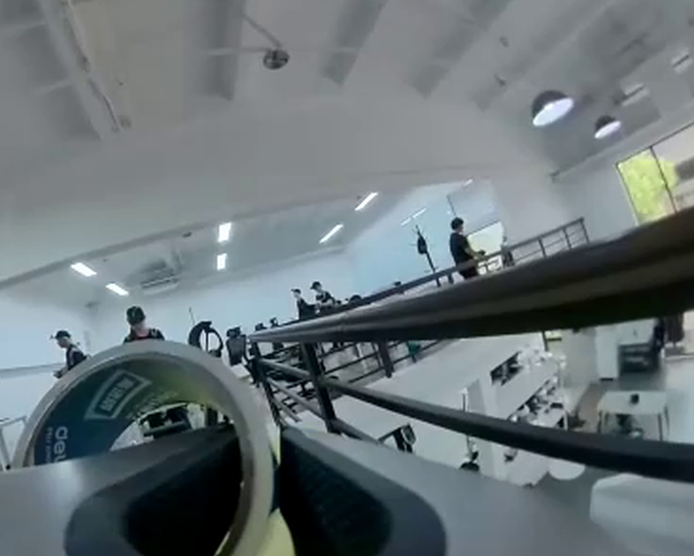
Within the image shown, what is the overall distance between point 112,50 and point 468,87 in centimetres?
469.3

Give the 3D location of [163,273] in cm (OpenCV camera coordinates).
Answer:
(-359.6, -12.9, 488.6)

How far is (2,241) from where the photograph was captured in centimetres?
146.4

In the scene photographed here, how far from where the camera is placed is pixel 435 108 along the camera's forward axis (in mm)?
4204

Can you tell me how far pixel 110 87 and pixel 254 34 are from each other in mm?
1385

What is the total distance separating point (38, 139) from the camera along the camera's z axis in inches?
63.60

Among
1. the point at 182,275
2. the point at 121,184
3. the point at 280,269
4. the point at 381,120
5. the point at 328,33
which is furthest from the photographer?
the point at 280,269

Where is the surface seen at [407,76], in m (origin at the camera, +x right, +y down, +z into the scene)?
(0.996, -2.811, 3.761)

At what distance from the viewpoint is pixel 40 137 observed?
5.303 ft

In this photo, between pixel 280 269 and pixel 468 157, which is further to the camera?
pixel 280 269

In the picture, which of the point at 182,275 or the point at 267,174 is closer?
the point at 267,174

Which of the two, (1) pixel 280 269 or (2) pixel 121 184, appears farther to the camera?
(1) pixel 280 269

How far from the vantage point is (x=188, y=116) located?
252.6 cm

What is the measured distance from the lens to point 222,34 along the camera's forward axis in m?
2.00

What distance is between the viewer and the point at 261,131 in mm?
2870

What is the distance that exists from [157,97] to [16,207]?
187.8 centimetres

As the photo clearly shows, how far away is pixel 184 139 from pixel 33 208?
1739mm

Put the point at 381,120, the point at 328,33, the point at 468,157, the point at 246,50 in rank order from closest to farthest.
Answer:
the point at 246,50
the point at 328,33
the point at 381,120
the point at 468,157

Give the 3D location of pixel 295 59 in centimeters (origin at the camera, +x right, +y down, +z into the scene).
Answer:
(-41.8, -243.9, 276.6)

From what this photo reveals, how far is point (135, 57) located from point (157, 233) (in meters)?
1.66

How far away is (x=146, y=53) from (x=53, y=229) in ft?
6.15

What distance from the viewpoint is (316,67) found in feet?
9.95

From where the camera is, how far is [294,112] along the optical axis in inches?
122.07
